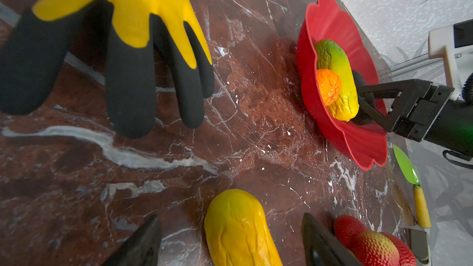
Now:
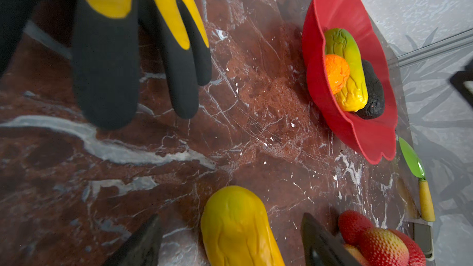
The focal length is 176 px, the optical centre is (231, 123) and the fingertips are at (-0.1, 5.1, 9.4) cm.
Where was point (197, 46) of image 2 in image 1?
[203, 65]
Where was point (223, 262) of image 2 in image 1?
[225, 258]
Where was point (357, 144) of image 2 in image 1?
[349, 151]
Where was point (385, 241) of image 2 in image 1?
[376, 242]
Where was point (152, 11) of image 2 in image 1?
[164, 36]
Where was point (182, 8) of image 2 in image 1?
[189, 33]
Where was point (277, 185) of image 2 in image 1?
[275, 190]
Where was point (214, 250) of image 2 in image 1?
[217, 247]
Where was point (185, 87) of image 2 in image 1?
[192, 100]
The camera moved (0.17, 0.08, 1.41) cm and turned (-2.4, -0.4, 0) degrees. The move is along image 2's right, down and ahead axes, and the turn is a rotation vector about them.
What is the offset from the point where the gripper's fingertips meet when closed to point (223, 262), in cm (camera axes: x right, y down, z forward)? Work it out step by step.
Same point in image 1: (225, 258)
Lens distortion: small
Corrected for the turn = (225, 258) rotated by (2.4, 0.4, 0) degrees = (226, 247)
Shift in y = 247 - 262 = -15 px
Pixels from centre = 247 - 123 = 124 px
Depth = (focal length × move down - pixels from centre × move ahead) / shift = (176 × 0.08 - 124 × 1.41) / (-15) = (14.08 - 174.84) / (-15) = -160.76 / (-15) = 10.7 cm
Right of the camera ≈ -0.5 cm
Down from the camera ≈ 7.9 cm
From the fingertips = (right, down, depth) - fingertips = (-0.5, 7.9, 10.7) - (-0.1, 5.1, 9.4) = (-0.4, 2.8, 1.3) cm
Is that point where the fingertips would close? no
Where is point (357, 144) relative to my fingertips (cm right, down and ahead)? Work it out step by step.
Same point in image 1: (349, 151)
Lens distortion: small
Corrected for the turn = (349, 151) rotated by (2.4, 0.4, 0) degrees = (350, 144)
Shift in x = 350 - 357 = -7 px, too small to triangulate
Depth ≈ 18.9 cm
Right of the camera ≈ 13.6 cm
Down from the camera ≈ 2.1 cm
From the fingertips = (right, down, depth) - fingertips = (13.6, 2.1, 18.9) - (-0.1, 5.1, 9.4) = (13.7, -3.0, 9.5) cm
Is that point where the fingertips would close? no
